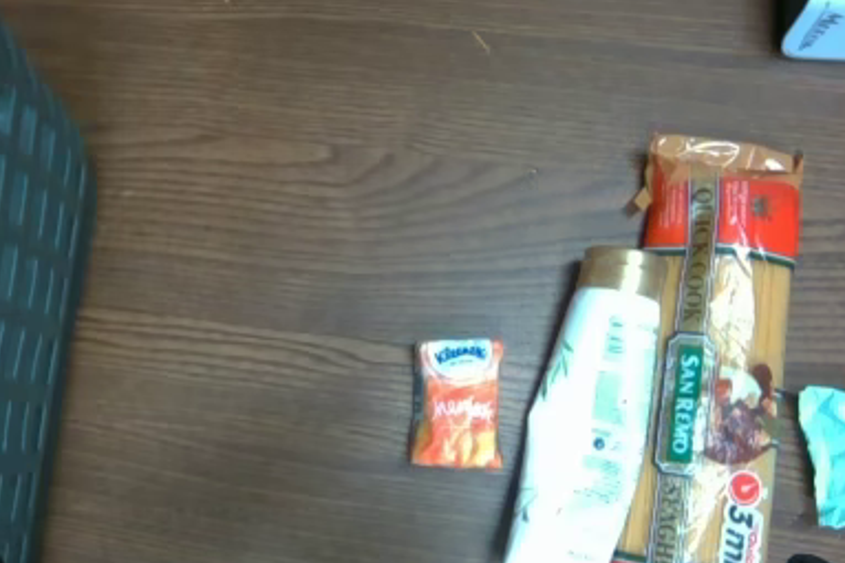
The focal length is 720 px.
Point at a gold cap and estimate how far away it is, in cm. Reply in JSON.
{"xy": [623, 270], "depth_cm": 39.8}
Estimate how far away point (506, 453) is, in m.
0.432
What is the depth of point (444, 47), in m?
0.468
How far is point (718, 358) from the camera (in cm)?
39.9
